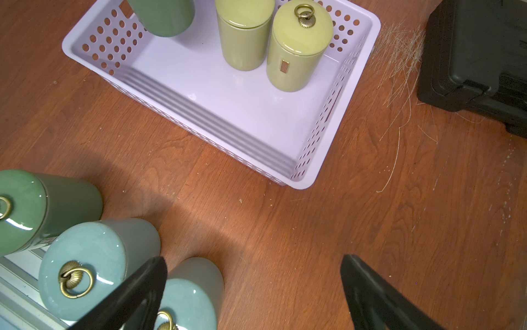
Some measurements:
Determine the left-right offset of the glossy green cylindrical tea canister @ <165, 17> from the fingertips. (in cm) Just the number. Count right as positive.
Answer:
-11.3
Please say whether the yellow-green tea canister @ <302, 24> lies to the right of the robot's hand.
Answer:
yes
If we only count the gripper's forward direction, how far is the glossy green cylindrical tea canister @ <165, 17> from the fingertips? (in cm) Just the number.
Answer:
21.4
